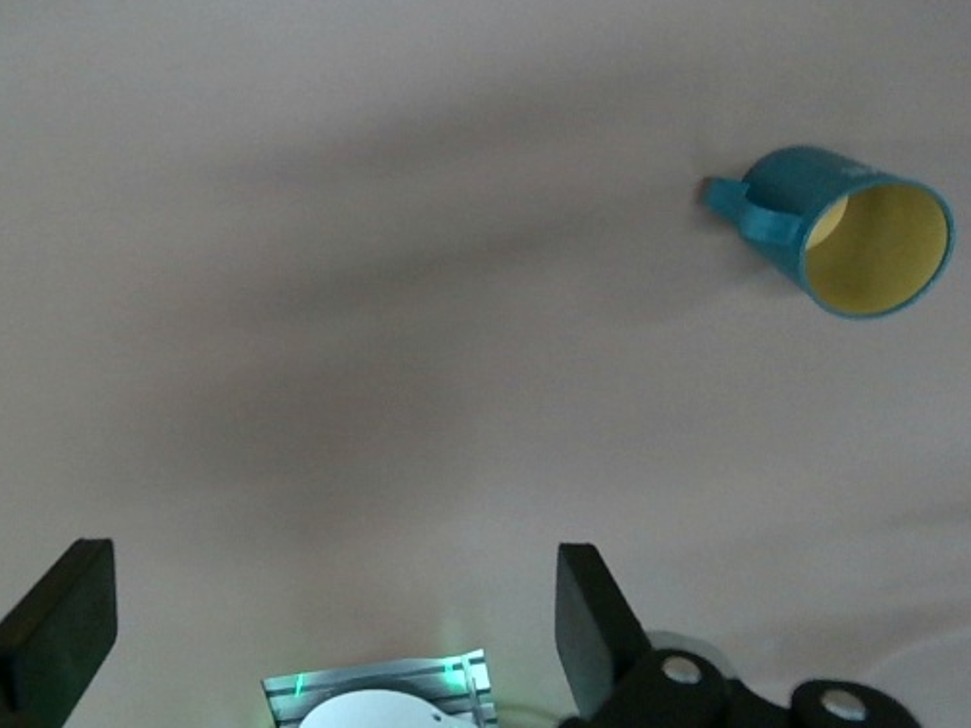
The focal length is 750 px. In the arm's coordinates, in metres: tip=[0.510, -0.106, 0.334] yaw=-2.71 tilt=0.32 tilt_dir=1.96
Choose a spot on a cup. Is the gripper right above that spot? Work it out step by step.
Cup: pixel (862, 235)
Going straight down, the gripper lands at: (375, 158)
Error right in the picture ~ 0.303 m
Error up in the picture ~ -0.046 m
Picture right, in the arm's axes = (cos(yaw), sin(yaw)) = (cos(-2.71), sin(-2.71)) = (-0.908, -0.418)
Picture up, in the arm's axes = (-sin(yaw), cos(yaw)) = (0.418, -0.908)
Move = error right * picture right + error up * picture up = 0.303 * (-0.908, -0.418) + (-0.046) * (0.418, -0.908) = (-0.294, -0.085) m
Target = tip + move = (0.510, -0.106) + (-0.294, -0.085) = (0.216, -0.191) m
Length of the move = sqrt((-0.294)**2 + (-0.085)**2) = 0.306 m
Lined up (within 0.02 m)? 0.306 >= 0.02, so no
